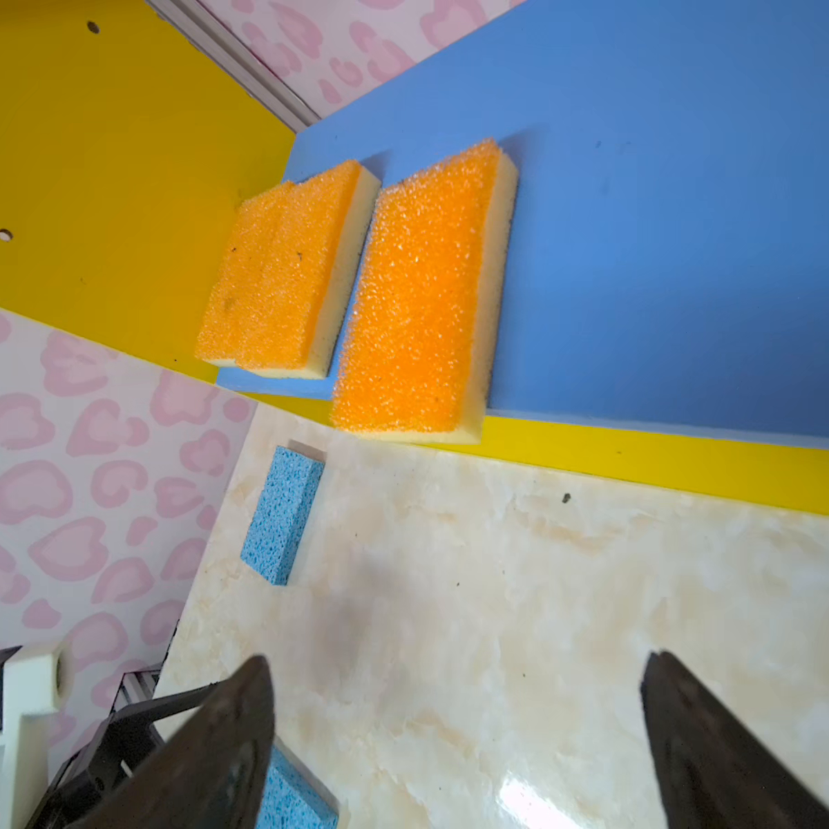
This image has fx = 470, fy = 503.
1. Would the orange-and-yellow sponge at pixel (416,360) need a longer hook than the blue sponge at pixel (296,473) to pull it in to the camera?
no
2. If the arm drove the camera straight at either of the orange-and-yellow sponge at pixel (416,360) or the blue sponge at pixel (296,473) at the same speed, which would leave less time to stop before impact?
the orange-and-yellow sponge
